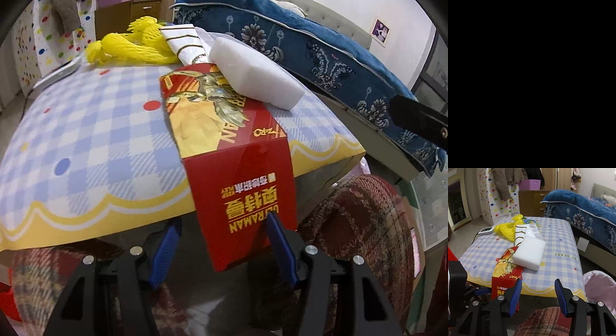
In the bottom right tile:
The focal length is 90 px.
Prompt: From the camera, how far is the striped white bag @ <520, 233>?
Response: approx. 31.2 cm

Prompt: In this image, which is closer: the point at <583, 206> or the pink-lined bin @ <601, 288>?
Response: the pink-lined bin @ <601, 288>

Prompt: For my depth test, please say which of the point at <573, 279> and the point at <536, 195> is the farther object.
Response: the point at <536, 195>

